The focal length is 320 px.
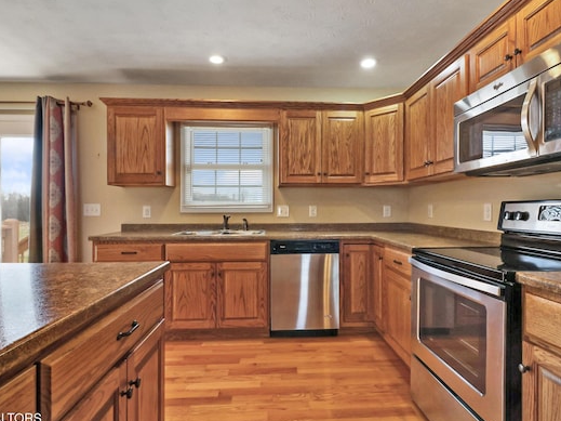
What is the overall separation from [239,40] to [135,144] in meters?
1.34

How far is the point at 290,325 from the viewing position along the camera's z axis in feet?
9.18

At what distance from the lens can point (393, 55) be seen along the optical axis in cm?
270

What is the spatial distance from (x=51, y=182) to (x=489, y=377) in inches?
144

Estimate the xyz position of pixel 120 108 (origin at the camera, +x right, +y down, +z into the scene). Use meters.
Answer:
(-1.46, -0.93, 2.99)

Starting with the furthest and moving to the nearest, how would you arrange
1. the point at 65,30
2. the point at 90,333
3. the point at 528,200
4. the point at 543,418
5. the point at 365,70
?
the point at 365,70 → the point at 65,30 → the point at 528,200 → the point at 543,418 → the point at 90,333

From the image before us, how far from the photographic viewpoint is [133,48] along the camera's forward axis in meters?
2.63

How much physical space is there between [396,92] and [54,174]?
11.6ft

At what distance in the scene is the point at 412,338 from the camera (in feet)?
6.22

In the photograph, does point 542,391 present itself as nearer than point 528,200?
Yes

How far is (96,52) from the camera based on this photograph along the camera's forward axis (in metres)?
2.71

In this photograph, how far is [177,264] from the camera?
277 cm

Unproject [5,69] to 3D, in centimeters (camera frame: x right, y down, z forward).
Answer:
(-255, -131, 306)

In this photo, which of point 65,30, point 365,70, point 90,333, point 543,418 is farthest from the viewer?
point 365,70

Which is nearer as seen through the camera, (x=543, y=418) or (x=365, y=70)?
(x=543, y=418)

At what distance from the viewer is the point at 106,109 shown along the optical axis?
10.6 feet

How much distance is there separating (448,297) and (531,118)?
0.88m

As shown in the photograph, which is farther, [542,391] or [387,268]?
[387,268]

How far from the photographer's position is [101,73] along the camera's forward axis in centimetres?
310

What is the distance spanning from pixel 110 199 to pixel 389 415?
10.2 feet

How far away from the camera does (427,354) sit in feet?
5.59

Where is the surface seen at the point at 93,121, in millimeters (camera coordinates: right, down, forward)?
(-1917, -913, 3358)

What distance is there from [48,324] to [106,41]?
2591 millimetres
